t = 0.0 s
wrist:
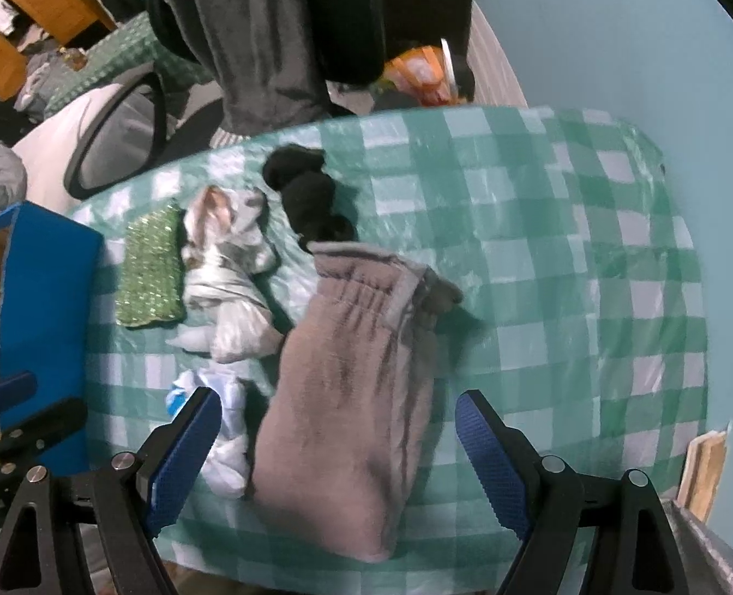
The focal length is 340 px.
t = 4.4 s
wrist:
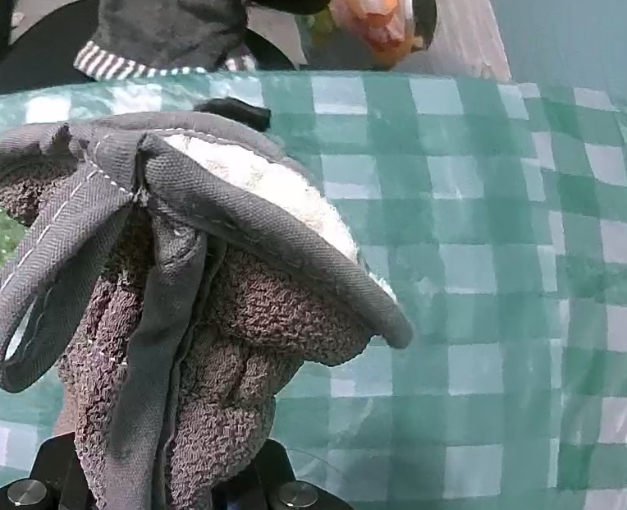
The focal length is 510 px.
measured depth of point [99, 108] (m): 0.32
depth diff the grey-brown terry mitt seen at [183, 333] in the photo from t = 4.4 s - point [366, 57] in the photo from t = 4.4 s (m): -0.76
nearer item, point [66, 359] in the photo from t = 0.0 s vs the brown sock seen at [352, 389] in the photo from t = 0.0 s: brown sock seen at [352, 389] in the photo from t = 0.0 s
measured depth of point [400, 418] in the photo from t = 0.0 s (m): 0.18
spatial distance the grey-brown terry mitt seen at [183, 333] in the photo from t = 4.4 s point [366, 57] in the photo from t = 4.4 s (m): 0.84
